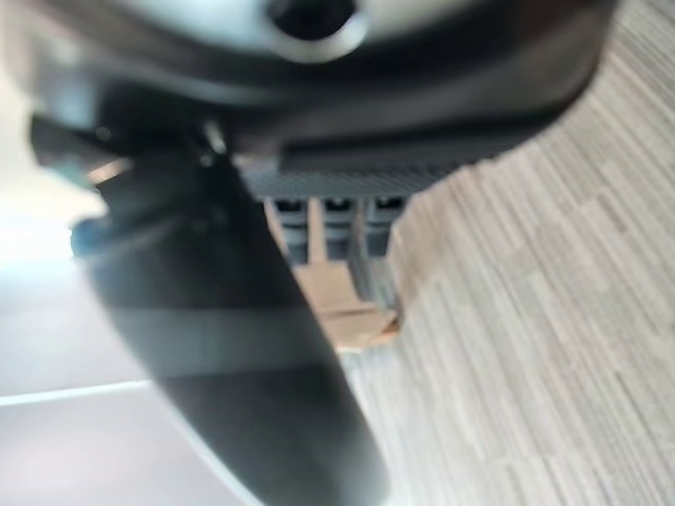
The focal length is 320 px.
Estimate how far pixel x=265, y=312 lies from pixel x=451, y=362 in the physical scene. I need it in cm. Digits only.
102

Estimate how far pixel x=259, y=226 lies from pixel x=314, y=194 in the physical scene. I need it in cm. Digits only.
3

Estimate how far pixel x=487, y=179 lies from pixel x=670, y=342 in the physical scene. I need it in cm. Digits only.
52

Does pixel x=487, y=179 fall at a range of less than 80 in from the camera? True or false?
true

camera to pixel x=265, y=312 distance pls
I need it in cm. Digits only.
7

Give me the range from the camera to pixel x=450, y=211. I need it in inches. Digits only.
39

